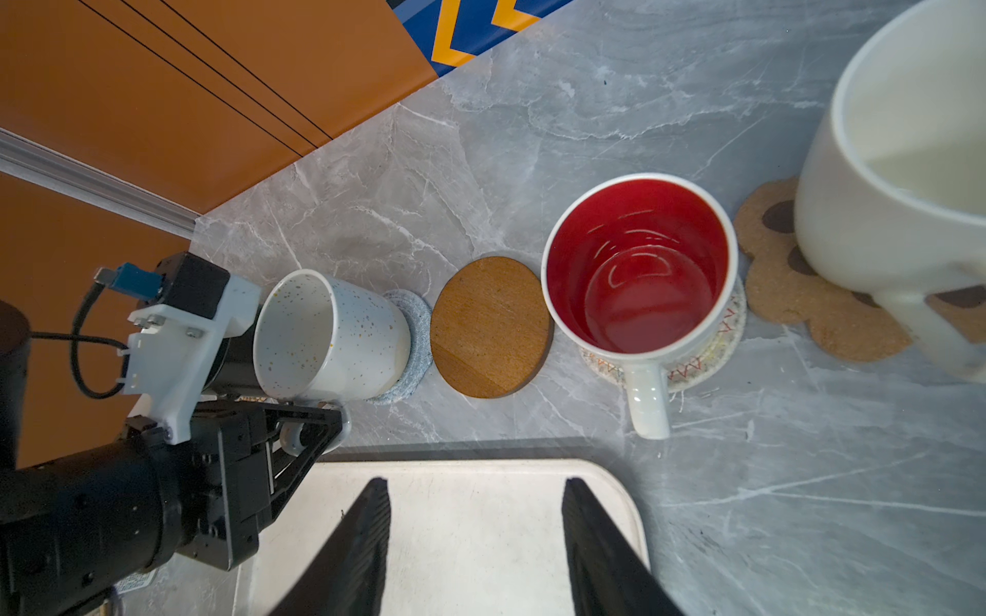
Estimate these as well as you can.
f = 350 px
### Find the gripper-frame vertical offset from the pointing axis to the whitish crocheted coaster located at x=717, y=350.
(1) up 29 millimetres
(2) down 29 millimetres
(2) down 29 millimetres

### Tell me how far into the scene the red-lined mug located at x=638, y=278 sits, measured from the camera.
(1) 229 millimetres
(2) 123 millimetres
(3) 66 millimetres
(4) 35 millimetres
(1) 229 millimetres

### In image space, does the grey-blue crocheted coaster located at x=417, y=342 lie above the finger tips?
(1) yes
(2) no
(1) yes

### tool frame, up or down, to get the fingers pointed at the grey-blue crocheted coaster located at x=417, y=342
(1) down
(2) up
(1) down

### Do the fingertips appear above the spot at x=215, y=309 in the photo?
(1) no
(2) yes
(1) no

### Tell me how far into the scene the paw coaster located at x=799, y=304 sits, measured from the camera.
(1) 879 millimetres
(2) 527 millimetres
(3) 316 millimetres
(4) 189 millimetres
(4) 189 millimetres

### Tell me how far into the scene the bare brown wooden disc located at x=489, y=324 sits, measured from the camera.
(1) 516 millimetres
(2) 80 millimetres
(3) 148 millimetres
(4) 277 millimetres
(4) 277 millimetres

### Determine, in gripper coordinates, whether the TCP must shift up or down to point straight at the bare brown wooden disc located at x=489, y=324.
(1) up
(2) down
(2) down

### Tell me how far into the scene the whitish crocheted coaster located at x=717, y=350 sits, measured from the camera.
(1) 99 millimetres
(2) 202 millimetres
(2) 202 millimetres

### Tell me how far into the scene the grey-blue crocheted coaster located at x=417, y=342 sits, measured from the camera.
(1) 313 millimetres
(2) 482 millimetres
(1) 313 millimetres

